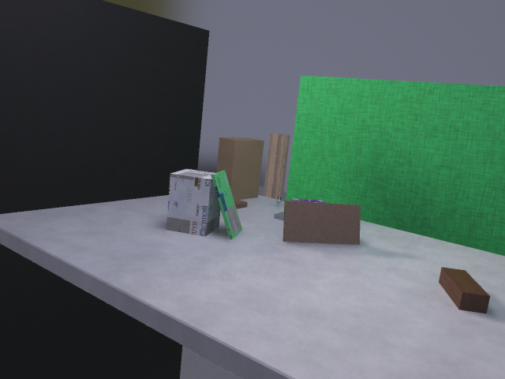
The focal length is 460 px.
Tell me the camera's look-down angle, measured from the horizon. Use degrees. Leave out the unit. 10
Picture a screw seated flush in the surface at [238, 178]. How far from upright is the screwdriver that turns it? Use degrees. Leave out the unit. 90
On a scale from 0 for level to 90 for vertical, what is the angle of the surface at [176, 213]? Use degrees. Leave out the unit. 90
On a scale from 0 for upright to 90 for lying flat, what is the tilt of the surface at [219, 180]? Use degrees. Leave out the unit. 22
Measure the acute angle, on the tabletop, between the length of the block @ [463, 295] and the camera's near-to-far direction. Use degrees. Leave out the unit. 6
